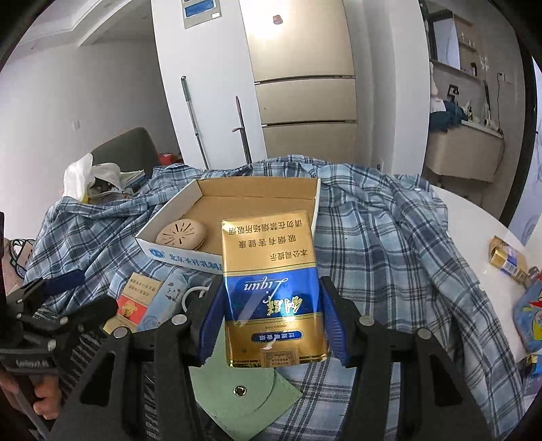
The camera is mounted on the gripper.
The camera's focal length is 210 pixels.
[INFO] closer to camera (the surface at (126, 141) vs the surface at (388, 199)): The surface at (388, 199)
[INFO] camera range to the surface at (333, 84): 0.841 m
[INFO] the surface at (323, 108) range from camera: 0.935 m
[INFO] distance between the surface at (129, 132) and the surface at (388, 199): 1.072 m
[INFO] the surface at (129, 132)/the surface at (146, 118) farther from lens: The surface at (146, 118)
[INFO] depth to the surface at (191, 101): 1.454 m
[INFO] distance between the surface at (126, 141) and the surface at (323, 108): 1.000 m
